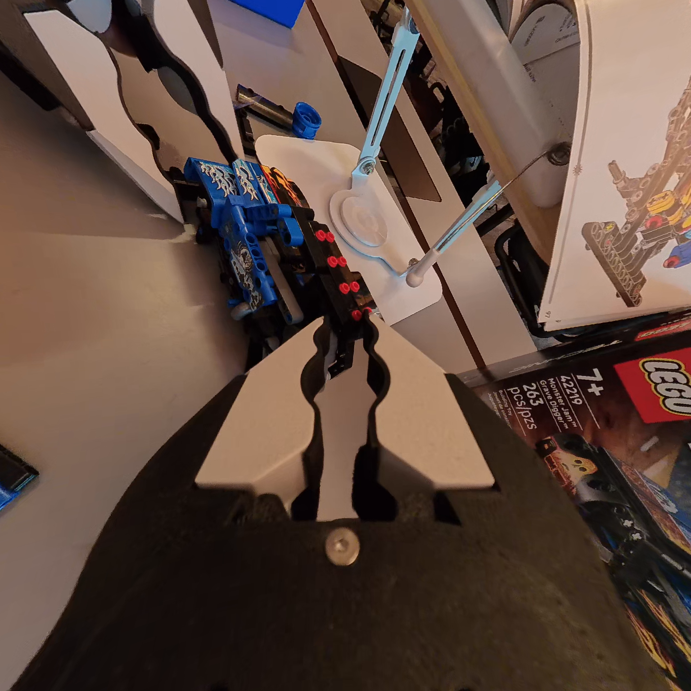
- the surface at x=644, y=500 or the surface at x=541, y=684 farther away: the surface at x=644, y=500
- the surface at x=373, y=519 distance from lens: 20.5 centimetres
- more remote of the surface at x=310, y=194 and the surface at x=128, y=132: the surface at x=310, y=194
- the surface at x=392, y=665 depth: 3.8 centimetres
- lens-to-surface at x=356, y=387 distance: 24.9 centimetres
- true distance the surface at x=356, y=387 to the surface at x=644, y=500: 17.7 centimetres
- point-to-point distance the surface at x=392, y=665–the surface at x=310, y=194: 32.7 centimetres
